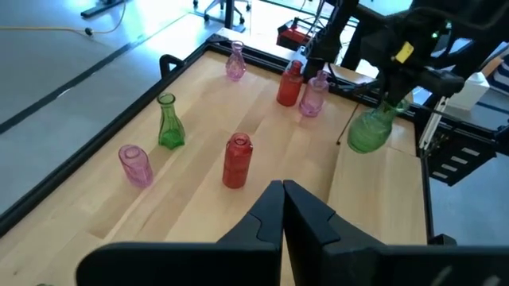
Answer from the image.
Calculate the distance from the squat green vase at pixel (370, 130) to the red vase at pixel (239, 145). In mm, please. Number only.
246
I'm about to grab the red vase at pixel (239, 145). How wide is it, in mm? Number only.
46
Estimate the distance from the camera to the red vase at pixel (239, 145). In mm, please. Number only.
470
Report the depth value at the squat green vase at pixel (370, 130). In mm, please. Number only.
481
